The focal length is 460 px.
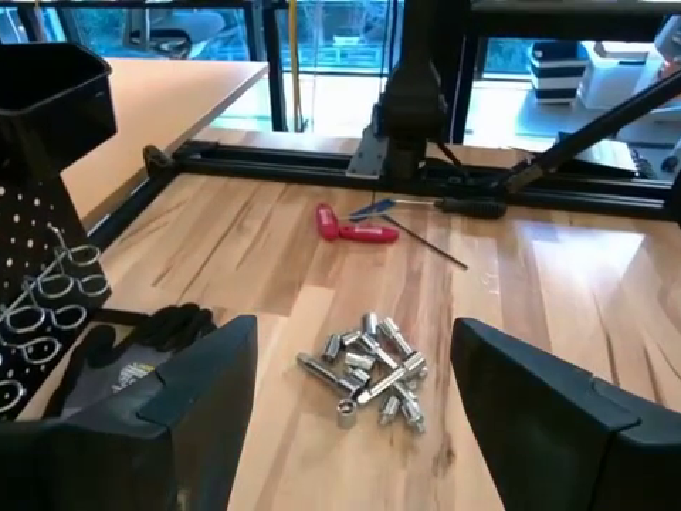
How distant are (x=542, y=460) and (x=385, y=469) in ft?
1.05

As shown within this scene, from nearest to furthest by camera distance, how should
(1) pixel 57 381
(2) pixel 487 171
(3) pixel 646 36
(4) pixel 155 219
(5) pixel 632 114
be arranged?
(1) pixel 57 381, (5) pixel 632 114, (4) pixel 155 219, (2) pixel 487 171, (3) pixel 646 36

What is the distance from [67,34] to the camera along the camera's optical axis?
9.649 feet

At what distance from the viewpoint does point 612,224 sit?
624 mm

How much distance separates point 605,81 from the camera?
260.6 cm

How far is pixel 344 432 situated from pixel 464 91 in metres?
0.77

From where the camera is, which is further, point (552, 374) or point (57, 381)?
point (57, 381)

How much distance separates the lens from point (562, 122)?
264.5cm

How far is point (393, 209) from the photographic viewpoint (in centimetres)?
65.5

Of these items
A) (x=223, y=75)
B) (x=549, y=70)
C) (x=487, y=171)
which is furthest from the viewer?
(x=549, y=70)

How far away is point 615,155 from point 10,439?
2.693 ft

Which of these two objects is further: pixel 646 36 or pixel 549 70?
pixel 549 70

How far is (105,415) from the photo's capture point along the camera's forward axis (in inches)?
2.37

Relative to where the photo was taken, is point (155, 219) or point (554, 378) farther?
point (155, 219)

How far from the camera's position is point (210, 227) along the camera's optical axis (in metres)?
0.62

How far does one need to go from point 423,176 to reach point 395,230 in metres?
0.13

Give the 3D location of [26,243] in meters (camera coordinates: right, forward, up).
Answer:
(-0.262, 0.362, 0.010)

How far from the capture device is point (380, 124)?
0.64 m

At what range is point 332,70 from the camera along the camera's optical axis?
335.6 cm

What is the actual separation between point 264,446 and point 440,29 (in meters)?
0.77

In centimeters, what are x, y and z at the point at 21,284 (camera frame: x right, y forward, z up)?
(-26.5, 36.0, -2.4)

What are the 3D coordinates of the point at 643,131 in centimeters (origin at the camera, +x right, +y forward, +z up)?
(161.0, 256.2, 66.3)

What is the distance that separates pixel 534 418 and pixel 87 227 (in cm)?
71.9
